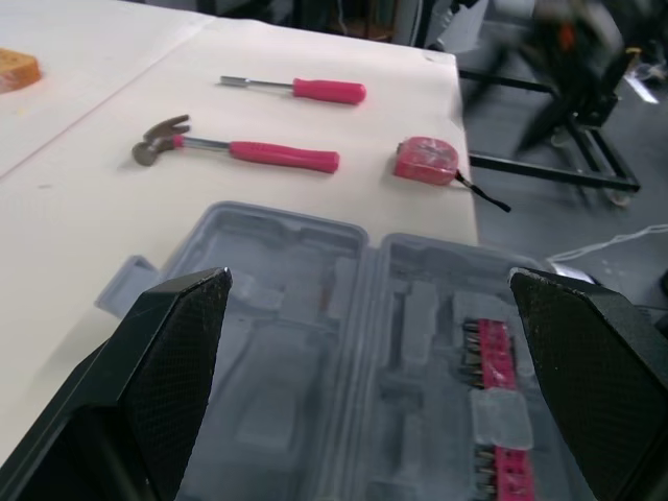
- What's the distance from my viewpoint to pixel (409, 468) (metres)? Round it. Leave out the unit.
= 0.19
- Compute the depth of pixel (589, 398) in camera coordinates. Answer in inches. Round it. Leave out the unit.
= 3
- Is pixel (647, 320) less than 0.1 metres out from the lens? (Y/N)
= Y
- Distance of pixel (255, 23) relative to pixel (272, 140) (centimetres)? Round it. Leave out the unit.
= 38
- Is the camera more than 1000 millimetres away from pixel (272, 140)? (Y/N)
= N
